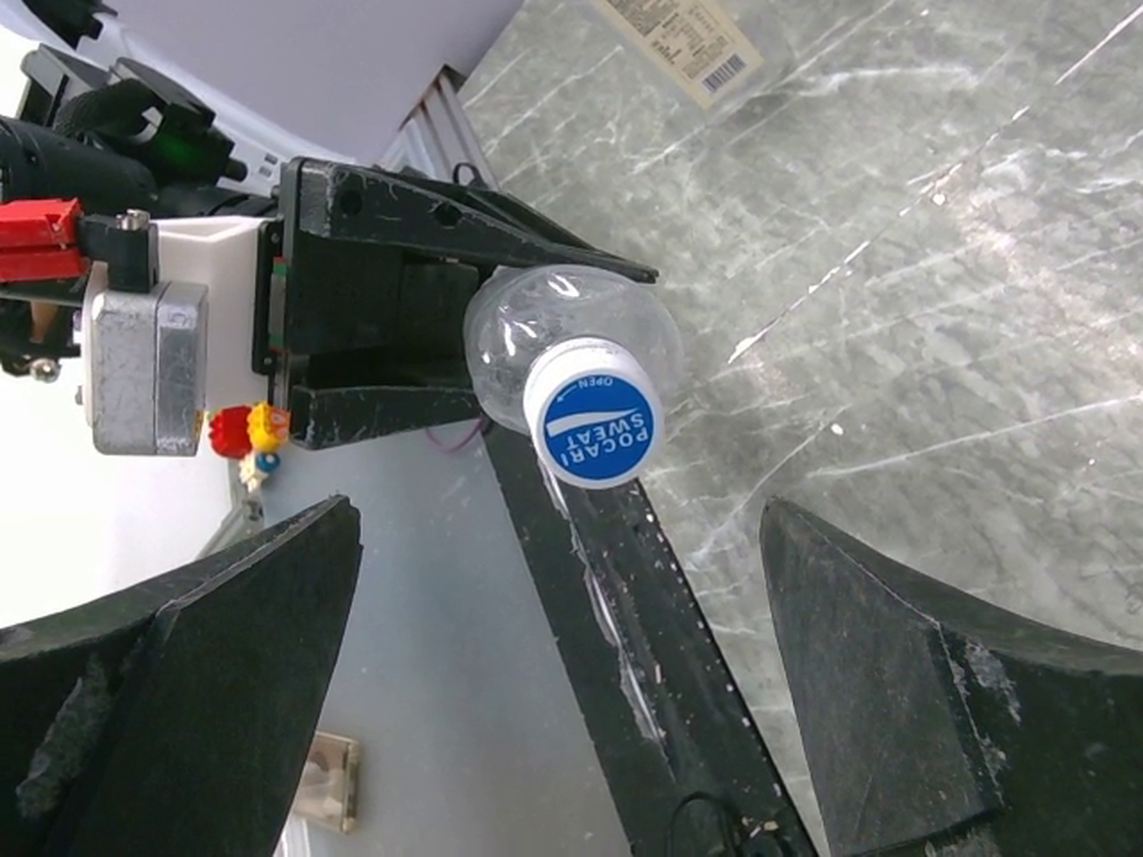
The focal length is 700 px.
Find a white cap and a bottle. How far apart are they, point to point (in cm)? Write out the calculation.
White cap: pixel (593, 409), depth ≈ 15.1 cm
Bottle: pixel (574, 347), depth ≈ 16.1 cm
Gap in the image plane ≈ 1.5 cm
Depth gap = 16.1 - 15.1 = 1.0 cm
Total distance = sqrt(gap in the image plane^2 + depth gap^2) = sqrt(1.5^2 + 1.0^2) = 1.8 cm
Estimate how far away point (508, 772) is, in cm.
52.0
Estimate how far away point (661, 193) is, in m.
0.542
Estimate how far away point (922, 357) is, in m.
0.386
